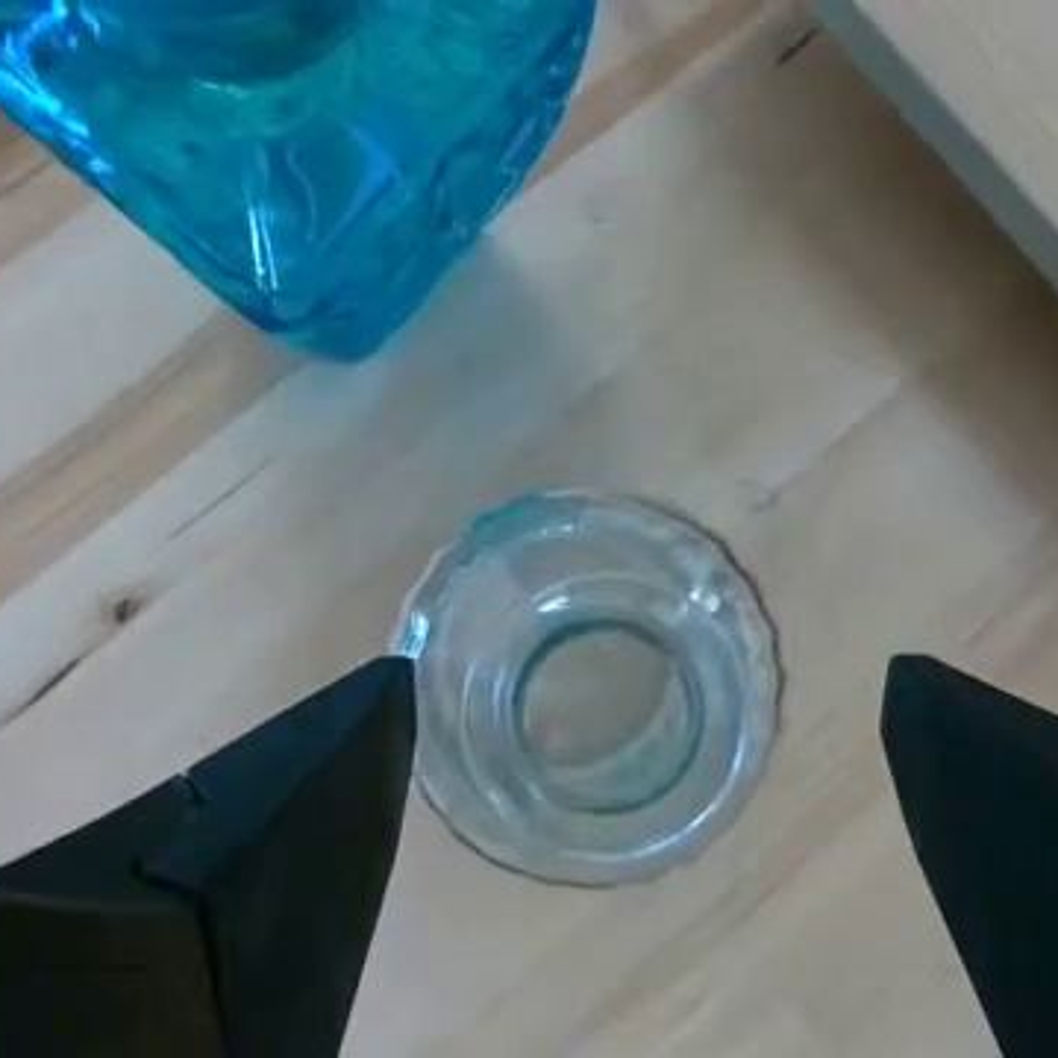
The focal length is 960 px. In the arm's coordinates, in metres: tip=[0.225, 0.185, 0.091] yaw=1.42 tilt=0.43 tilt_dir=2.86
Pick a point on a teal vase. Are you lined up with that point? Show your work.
Teal vase: pixel (292, 133)
Spot straight below the gripper: (594, 658)
Error right in the picture ~ -0.046 m
Error up in the picture ~ 0.073 m
Picture right, in the arm's axes = (cos(yaw), sin(yaw)) = (cos(1.42), sin(1.42)) = (0.150, 0.989)
Picture up, in the arm's axes = (-sin(yaw), cos(yaw)) = (-0.989, 0.150)
Move = error right * picture right + error up * picture up = -0.046 * (0.150, 0.989) + 0.073 * (-0.989, 0.150) = (-0.079, -0.035) m
Target = tip + move = (0.225, 0.185) + (-0.079, -0.035) = (0.146, 0.150) m
Length of the move = sqrt((-0.079)**2 + (-0.035)**2) = 0.086 m
Lined up (within 0.02 m)? 0.086 >= 0.02, so no
